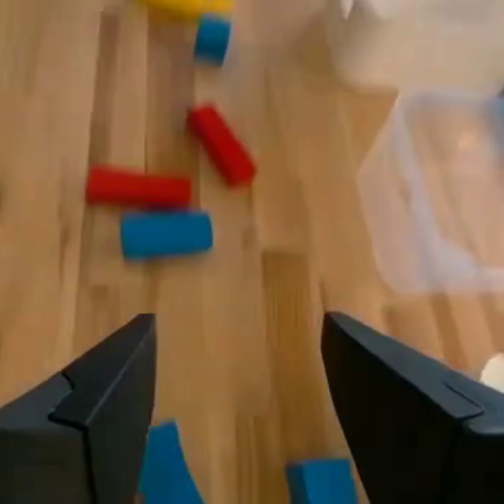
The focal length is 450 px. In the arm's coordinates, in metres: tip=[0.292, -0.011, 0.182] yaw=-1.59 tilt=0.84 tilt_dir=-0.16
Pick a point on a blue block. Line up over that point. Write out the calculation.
Blue block: pixel (160, 235)
Where the gripper would land: (167, 422)
Error right in the picture ≈ -0.011 m
Error up in the picture ≈ 0.117 m
Picture right, in the arm's axes = (cos(yaw), sin(yaw)) = (cos(-1.59), sin(-1.59)) = (-0.019, -1.000)
Picture up, in the arm's axes = (-sin(yaw), cos(yaw)) = (1.000, -0.019)
Move = error right × picture right + error up × picture up = -0.011 × (-0.019, -1.000) + 0.117 × (1.000, -0.019) = (0.117, 0.009) m
New position = tip + move = (0.292, -0.011) + (0.117, 0.009) = (0.409, -0.002) m
Length of the move = √(0.117² + 0.009²) = 0.117 m
Already lined up (within 0.02 m)? 0.117 ≥ 0.02, so no
